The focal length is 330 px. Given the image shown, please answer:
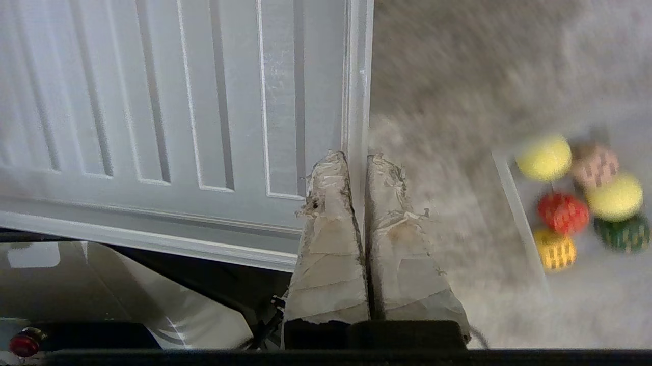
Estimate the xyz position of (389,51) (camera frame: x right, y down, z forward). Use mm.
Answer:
(82, -175, 428)

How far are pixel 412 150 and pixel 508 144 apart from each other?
135mm

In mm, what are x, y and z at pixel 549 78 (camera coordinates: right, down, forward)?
(295, -141, 430)

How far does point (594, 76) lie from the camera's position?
426 mm

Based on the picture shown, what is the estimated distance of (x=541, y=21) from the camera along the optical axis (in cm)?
40.4

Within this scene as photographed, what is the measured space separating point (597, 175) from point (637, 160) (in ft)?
0.30

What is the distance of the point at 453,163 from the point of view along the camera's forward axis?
0.48 meters

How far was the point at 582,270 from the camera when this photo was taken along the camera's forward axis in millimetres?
547

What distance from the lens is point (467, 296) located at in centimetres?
58.2

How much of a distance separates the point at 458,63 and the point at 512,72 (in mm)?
74

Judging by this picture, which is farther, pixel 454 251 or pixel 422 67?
pixel 454 251

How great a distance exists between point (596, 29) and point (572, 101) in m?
0.09

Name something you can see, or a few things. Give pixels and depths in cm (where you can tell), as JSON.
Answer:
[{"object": "grey stained carpet", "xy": [459, 76], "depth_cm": 43.6}, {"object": "yellow dice", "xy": [556, 249], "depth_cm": 47.5}, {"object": "clear plastic box", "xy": [515, 203]}, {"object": "red dice", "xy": [562, 212], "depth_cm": 45.6}, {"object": "flat ribbed white plastic panel", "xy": [173, 102]}, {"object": "dark green dice", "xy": [624, 233], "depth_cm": 46.8}]

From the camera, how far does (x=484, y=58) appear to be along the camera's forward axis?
0.42m

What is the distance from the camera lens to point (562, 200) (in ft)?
1.50

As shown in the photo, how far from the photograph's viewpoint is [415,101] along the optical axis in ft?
1.48

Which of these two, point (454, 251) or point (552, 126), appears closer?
point (552, 126)
